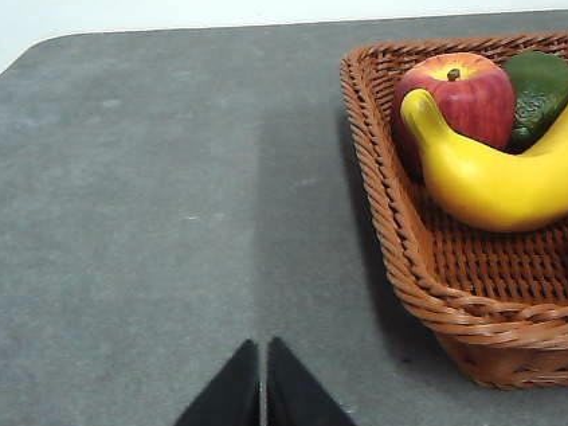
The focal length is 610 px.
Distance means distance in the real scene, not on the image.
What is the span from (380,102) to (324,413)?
1.119 ft

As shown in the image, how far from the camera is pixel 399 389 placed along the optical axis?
26.0cm

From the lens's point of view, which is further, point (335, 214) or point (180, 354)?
point (335, 214)

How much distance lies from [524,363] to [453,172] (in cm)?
9.4

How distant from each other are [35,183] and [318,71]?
28.4 centimetres

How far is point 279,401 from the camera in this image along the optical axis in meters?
0.097

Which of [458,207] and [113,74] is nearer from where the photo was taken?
[458,207]

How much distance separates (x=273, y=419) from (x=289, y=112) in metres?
0.408

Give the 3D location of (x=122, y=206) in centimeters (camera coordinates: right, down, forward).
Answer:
(-10.3, -0.4, 38.8)

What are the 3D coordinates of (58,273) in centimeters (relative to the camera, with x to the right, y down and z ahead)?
(-12.4, 3.3, 33.2)

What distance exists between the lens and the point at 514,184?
0.971 ft

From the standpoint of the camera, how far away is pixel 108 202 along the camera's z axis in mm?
393

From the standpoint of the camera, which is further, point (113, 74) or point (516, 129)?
point (113, 74)

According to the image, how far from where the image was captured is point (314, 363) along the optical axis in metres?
0.274

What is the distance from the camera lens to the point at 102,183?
1.356 ft

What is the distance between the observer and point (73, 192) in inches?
15.90

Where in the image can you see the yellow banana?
(536, 163)

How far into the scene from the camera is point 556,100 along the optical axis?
1.218ft
